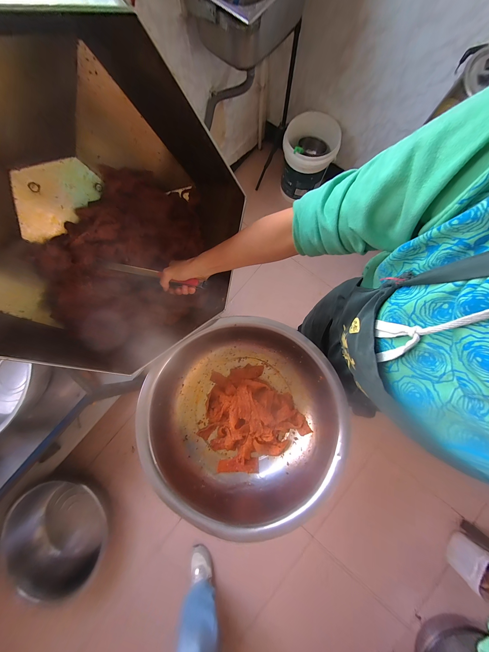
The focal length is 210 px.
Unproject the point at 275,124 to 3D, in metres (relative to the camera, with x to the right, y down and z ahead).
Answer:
(0.206, -1.329, 1.402)

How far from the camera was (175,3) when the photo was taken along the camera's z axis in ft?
2.243

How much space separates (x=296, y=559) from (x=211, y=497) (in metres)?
1.233

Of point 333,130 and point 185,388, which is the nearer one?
point 185,388

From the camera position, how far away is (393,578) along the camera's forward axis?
1.094 metres

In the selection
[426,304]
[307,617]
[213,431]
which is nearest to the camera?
[426,304]

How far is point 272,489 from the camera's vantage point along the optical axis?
1.623ft

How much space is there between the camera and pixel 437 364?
17.7 centimetres

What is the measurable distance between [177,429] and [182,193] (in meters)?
0.620

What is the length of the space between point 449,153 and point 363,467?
1605 mm

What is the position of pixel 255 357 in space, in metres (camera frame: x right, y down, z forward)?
(0.031, 0.087, 0.582)

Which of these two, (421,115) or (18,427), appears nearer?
(18,427)

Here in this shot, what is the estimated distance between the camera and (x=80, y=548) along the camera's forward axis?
46.08 inches

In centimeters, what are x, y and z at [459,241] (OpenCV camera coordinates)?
(15.3, -6.1, 15.1)

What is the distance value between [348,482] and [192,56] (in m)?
2.226

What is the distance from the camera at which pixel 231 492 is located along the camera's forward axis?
49.4cm

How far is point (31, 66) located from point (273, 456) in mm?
918

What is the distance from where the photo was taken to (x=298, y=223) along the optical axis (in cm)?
29.8

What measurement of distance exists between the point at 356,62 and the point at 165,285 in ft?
4.179

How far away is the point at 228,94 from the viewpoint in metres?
1.006

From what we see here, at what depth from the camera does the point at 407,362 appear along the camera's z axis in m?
0.203

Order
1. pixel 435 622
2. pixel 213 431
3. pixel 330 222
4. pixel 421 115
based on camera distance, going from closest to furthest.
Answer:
pixel 330 222 → pixel 213 431 → pixel 421 115 → pixel 435 622

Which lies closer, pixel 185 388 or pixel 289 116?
pixel 185 388
